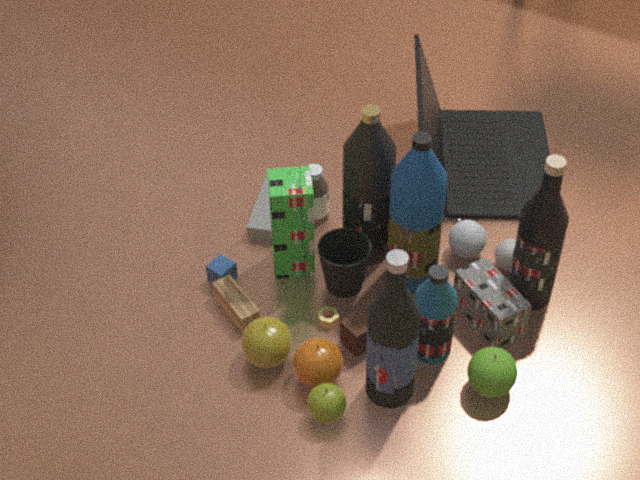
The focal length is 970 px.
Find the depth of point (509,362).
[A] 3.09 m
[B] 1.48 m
B
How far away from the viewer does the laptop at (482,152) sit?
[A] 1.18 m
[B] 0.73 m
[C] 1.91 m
C
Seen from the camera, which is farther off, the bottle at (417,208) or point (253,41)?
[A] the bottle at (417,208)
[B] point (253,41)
B
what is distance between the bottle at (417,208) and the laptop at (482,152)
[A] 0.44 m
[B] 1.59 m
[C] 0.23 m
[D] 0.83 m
A
